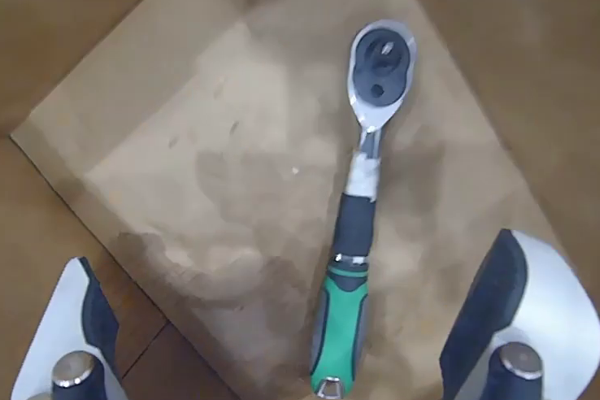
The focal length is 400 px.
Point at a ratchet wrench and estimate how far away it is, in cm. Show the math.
Position in the image: (358, 210)
Endpoints: (337, 399), (387, 21)
Apparent size = √((387 - 337)² + (399 - 21)²) = 381 px
Real size ≈ 19.9 cm
Depth = focal length × real size / apparent size = 400 × 19.9 / 381 = 20.9 cm
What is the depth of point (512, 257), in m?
0.10
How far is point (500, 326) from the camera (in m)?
0.09
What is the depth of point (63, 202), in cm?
22.8
